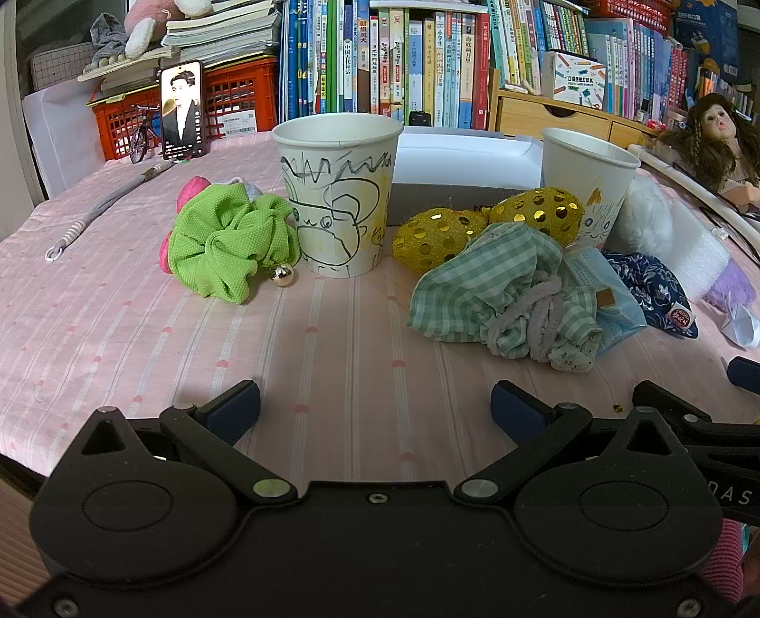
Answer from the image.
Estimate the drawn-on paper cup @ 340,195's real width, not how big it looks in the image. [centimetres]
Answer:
6.0 cm, roughly.
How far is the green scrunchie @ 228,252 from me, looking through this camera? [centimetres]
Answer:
Roughly 18.2 cm from the viewpoint.
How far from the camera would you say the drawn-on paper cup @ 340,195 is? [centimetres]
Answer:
About 18.1 cm from the camera.
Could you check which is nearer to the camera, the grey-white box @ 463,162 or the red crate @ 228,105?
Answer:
The grey-white box is closest.
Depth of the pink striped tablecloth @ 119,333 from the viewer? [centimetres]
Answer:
Somewhere near 17.5 cm.
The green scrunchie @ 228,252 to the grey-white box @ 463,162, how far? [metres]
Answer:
Close to 0.322 m.
